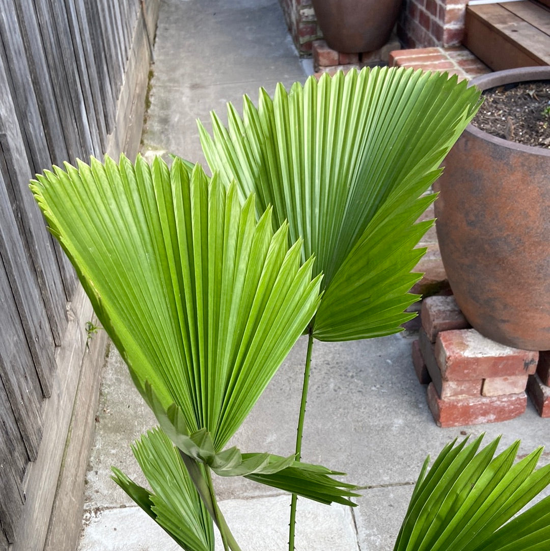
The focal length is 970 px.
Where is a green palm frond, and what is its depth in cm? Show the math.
Position in the image: (183, 282)
Opposite edges: (80, 163), (269, 379)
Apparent size = sqrt((269 - 80)^2 + (379 - 163)^2) = 287 px
Physical size: about 35.5 cm
Distance = focal length * physical size / apparent size = 970 * 35.5 / 287 = 120.0 cm
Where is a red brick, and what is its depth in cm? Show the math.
Position in the image: (479, 356)
Opposite edges: (435, 349), (535, 365)
Apparent size = sqrt((535 - 435)^2 + (365 - 349)^2) = 101 px
Physical size: about 22.6 cm
Distance = focal length * physical size / apparent size = 970 * 22.6 / 101 = 217.0 cm
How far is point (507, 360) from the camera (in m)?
2.158
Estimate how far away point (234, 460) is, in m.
1.104
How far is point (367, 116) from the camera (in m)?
1.423
